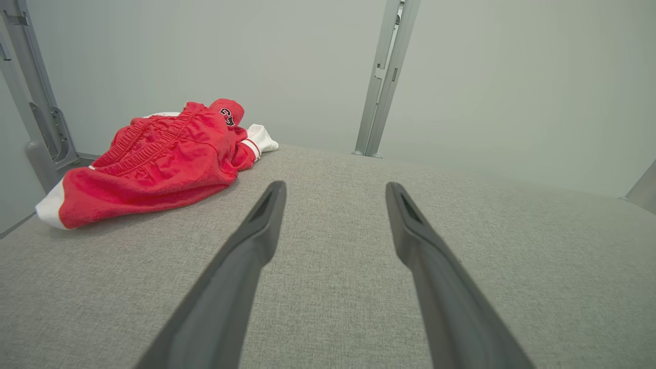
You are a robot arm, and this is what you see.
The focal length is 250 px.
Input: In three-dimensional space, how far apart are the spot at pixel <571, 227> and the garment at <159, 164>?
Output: It's about 577 mm.
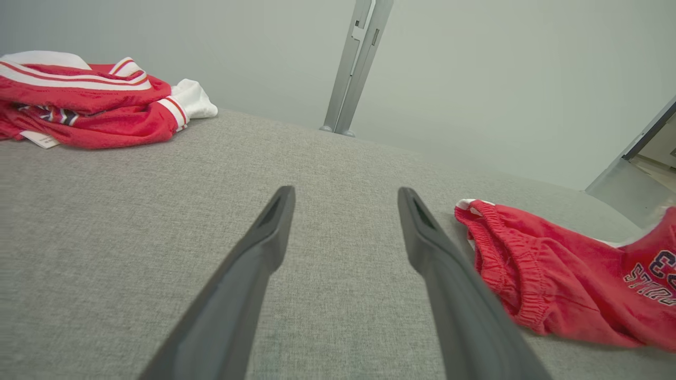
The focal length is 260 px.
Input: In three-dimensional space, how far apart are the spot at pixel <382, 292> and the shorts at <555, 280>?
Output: It's about 133 mm.
